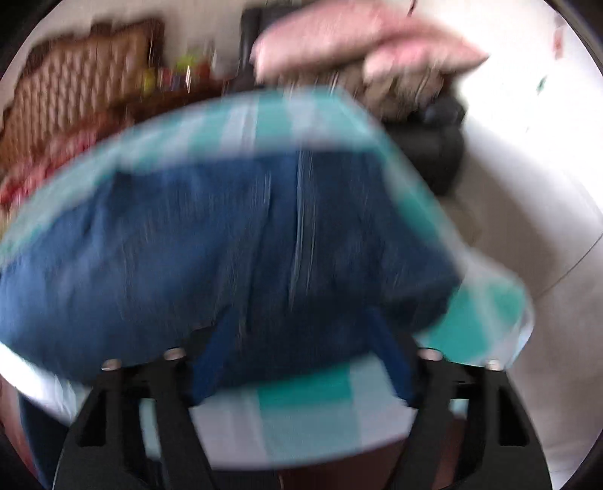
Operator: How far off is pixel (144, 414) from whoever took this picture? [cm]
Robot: 10.4 centimetres
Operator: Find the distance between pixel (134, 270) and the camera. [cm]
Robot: 16.7 centimetres
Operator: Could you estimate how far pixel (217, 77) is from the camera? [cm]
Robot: 86.6 centimetres
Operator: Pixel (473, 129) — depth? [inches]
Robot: 25.0 inches
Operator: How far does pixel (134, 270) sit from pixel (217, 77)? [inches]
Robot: 45.4 inches
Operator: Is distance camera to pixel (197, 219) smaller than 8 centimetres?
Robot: No
